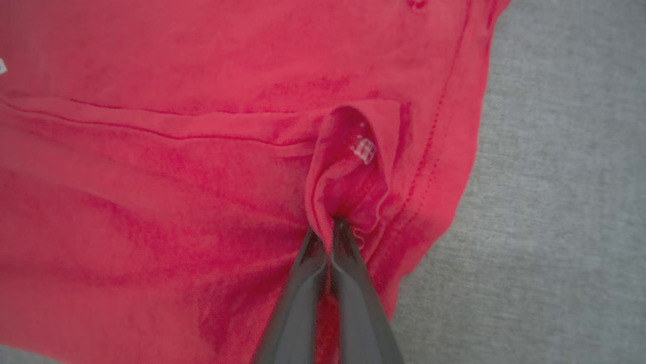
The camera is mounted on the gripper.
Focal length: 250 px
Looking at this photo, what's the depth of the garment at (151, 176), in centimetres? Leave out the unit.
10.2

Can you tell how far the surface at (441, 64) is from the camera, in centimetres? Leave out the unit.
9.6

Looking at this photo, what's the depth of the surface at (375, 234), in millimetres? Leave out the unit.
93

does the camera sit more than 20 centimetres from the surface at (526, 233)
no

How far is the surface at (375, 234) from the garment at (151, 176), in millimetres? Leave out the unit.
93

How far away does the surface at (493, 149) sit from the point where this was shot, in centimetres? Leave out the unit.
9.7

